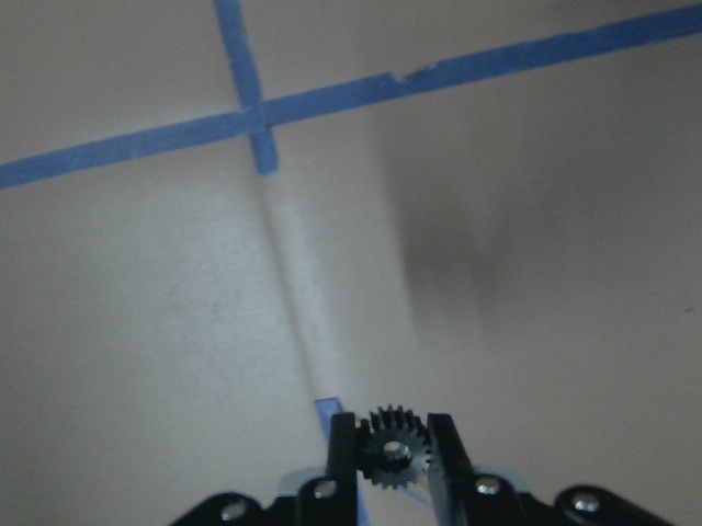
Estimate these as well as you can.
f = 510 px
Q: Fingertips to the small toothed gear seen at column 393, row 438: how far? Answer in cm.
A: ~2.3 centimetres.
